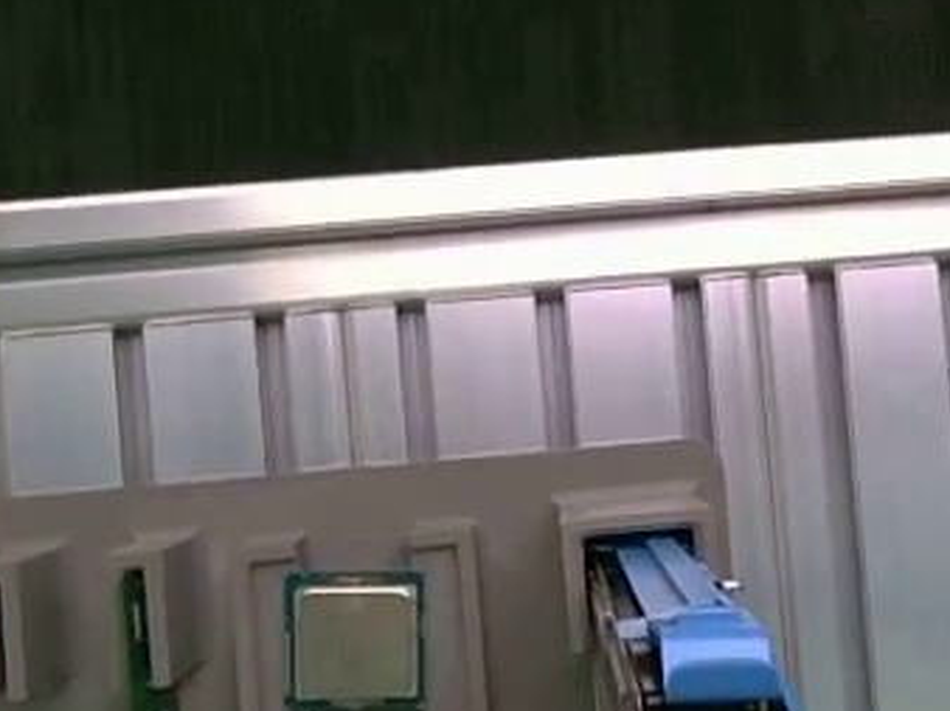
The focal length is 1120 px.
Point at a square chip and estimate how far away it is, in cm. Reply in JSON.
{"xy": [349, 619], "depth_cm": 29.4}
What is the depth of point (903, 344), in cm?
32.9
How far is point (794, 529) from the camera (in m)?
0.32
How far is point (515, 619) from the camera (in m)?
0.31
